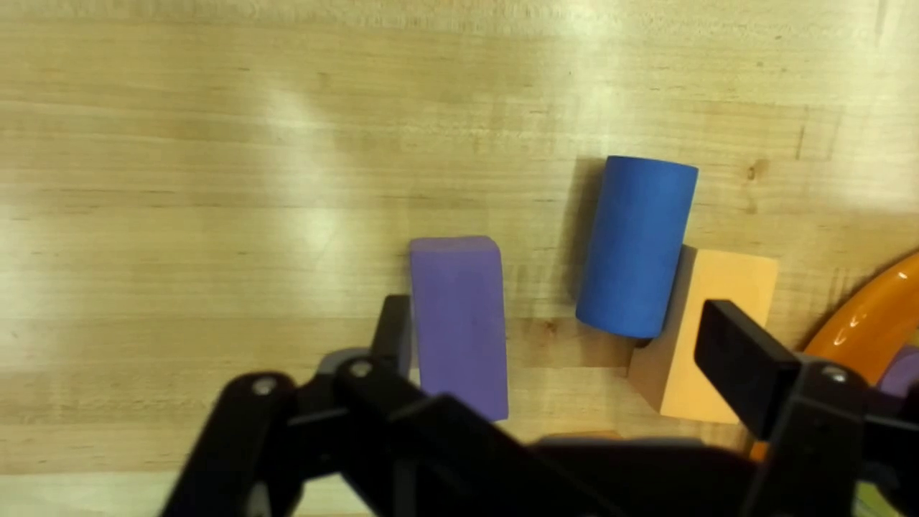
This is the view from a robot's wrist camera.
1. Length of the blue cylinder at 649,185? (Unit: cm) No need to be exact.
7
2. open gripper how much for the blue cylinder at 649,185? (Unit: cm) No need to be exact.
4
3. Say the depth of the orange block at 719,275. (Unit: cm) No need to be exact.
22
